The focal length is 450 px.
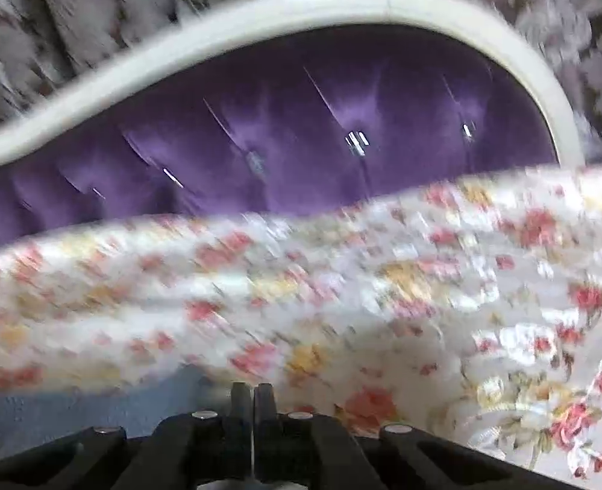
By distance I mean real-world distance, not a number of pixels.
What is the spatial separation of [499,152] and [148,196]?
1.138 ft

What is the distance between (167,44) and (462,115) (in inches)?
11.55

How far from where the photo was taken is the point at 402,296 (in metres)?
0.274

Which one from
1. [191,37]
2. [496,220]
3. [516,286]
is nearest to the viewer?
[516,286]

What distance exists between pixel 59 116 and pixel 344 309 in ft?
1.335

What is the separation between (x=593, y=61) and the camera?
1.198 ft

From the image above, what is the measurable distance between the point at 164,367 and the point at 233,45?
0.301 meters

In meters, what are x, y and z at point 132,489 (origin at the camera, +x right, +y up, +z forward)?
(-0.026, -0.038, 0.060)

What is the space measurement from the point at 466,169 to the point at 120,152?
0.342m

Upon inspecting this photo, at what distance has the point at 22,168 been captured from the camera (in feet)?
1.560

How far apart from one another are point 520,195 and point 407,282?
139 millimetres

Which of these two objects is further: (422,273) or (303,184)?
(303,184)

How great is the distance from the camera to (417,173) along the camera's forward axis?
0.399 m

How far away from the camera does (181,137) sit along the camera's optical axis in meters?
0.418

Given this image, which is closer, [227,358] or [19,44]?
[227,358]

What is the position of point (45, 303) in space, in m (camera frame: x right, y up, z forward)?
(-0.231, -0.050, 0.358)

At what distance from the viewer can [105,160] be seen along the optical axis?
1.446 feet

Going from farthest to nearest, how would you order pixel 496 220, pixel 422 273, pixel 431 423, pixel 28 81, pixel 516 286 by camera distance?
pixel 28 81 → pixel 496 220 → pixel 422 273 → pixel 516 286 → pixel 431 423

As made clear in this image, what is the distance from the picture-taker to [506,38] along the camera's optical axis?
1.199ft

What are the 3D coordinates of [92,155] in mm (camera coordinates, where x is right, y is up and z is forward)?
(-222, 101, 444)

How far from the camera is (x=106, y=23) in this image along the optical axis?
1.391 ft

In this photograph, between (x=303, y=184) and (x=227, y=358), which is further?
(x=303, y=184)

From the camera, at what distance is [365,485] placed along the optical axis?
66 mm
